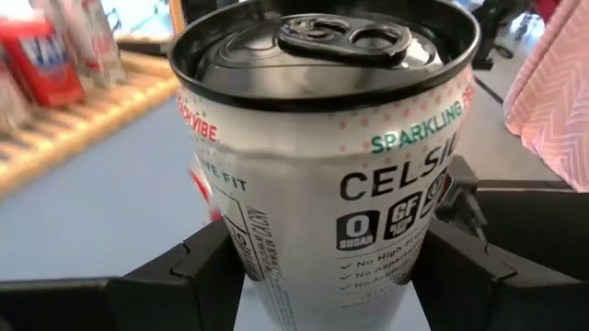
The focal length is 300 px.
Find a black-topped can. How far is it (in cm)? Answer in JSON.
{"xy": [316, 150], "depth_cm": 4.6}
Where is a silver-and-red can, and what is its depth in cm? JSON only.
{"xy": [85, 15], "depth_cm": 40.8}
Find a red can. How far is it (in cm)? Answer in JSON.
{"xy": [41, 67], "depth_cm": 37.9}
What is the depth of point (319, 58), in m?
0.061
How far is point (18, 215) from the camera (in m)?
0.311
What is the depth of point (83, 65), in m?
0.446
